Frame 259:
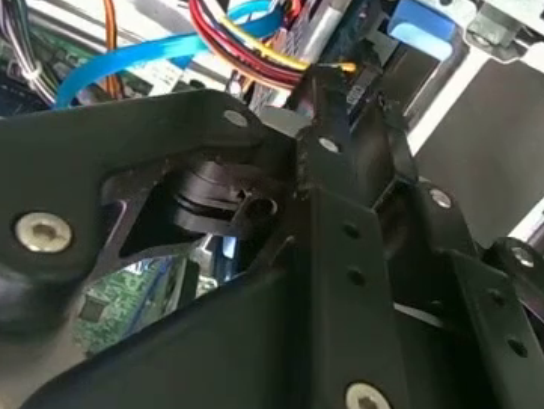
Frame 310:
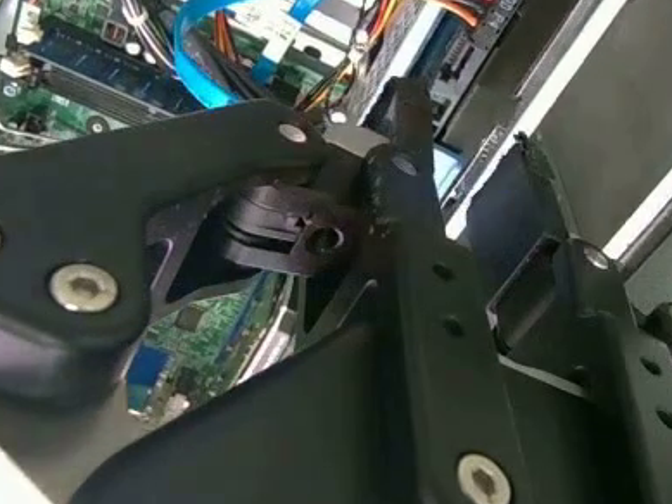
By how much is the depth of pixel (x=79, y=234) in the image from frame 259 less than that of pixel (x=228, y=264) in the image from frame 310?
3.0 centimeters
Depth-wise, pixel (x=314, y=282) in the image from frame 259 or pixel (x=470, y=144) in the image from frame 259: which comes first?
pixel (x=314, y=282) in the image from frame 259
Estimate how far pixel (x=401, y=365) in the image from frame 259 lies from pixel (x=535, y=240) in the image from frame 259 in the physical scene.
approx. 12.0 centimeters
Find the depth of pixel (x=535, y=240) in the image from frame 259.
approx. 17.3 centimeters
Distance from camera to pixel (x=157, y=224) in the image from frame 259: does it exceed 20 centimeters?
no
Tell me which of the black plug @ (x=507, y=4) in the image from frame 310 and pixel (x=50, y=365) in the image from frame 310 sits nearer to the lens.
pixel (x=50, y=365) in the image from frame 310
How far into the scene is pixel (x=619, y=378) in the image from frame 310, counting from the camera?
approx. 8.5 centimeters
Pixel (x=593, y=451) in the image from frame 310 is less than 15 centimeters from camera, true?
yes
